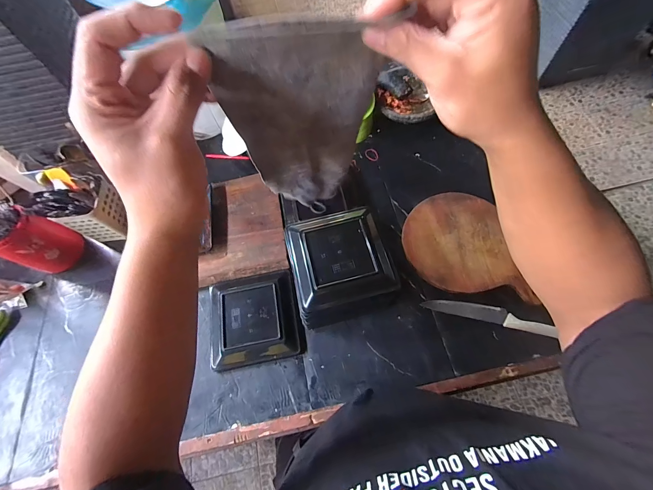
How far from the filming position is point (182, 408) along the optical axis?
29.4cm

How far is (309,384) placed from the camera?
59.8 centimetres

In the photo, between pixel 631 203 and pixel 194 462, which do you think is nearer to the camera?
pixel 194 462

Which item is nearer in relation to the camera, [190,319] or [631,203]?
[190,319]

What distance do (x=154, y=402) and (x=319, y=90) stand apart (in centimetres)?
31.5

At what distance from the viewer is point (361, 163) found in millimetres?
833

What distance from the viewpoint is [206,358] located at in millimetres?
626

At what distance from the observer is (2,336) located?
681mm

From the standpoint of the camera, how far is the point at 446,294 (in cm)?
65.6

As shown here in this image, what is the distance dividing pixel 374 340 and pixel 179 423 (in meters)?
0.421

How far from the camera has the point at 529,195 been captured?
242mm

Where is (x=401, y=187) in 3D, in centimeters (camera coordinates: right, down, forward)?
(20.2, -15.6, 78.0)

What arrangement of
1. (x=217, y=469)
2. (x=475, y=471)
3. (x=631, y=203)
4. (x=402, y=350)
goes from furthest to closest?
(x=631, y=203) > (x=217, y=469) > (x=402, y=350) > (x=475, y=471)

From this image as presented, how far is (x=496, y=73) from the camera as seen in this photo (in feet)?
0.597

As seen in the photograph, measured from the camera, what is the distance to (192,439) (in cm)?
56.7

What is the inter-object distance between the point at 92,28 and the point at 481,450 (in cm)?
40.8

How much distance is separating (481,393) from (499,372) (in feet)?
2.875

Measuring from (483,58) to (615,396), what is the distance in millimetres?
280

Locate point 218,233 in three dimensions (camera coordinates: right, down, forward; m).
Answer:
(-0.267, -0.028, 0.716)

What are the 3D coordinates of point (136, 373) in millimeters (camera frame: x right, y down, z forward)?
(-155, 105, 236)

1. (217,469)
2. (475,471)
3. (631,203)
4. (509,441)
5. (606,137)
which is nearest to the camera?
(475,471)

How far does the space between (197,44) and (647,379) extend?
1.374ft
